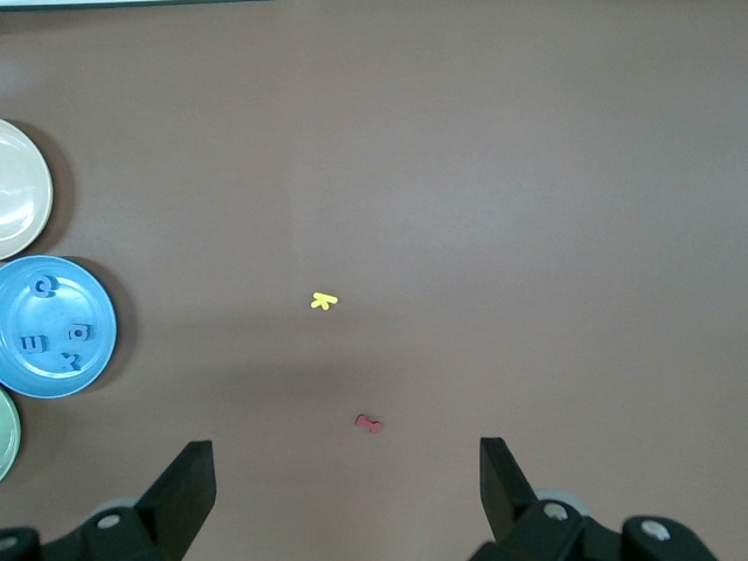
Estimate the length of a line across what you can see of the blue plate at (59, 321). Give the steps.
Physical size ≈ 19.4 cm
Opposite edges: (58, 257), (58, 396)
Size in the image = 396 − 257 = 139 px
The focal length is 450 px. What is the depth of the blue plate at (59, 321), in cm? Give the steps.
Depth = focal length × physical size / size in the image = 450 × 19.4 / 139 = 62.8 cm
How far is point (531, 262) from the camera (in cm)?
62.3
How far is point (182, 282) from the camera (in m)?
0.635
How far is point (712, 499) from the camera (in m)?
0.640
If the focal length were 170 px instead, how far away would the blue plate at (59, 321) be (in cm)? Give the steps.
Depth = focal length × physical size / size in the image = 170 × 19.4 / 139 = 23.7 cm
